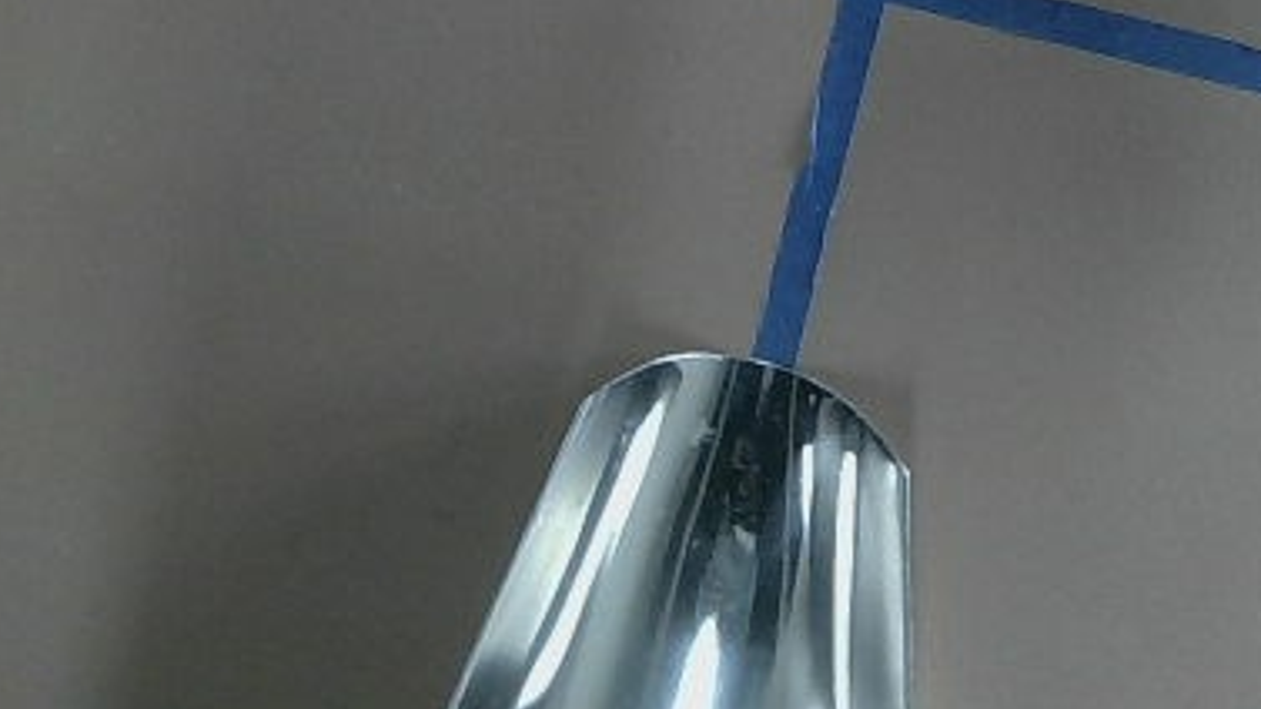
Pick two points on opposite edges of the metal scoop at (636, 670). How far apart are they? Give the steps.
Actual span: about 9.0 cm
Edges: (466, 670), (908, 670)
Span in pixels = 908 - 466 = 442 px
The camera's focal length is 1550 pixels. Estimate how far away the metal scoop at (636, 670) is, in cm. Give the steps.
Distance from the camera = focal length * actual span / span in pixels = 1550 * 9.0 / 442 = 31.6 cm
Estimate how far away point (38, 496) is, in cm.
33.3
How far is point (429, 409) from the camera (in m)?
0.337
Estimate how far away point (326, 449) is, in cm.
33.6
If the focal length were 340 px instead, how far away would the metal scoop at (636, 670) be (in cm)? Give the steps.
Distance from the camera = focal length * actual span / span in pixels = 340 * 9.0 / 442 = 6.9 cm
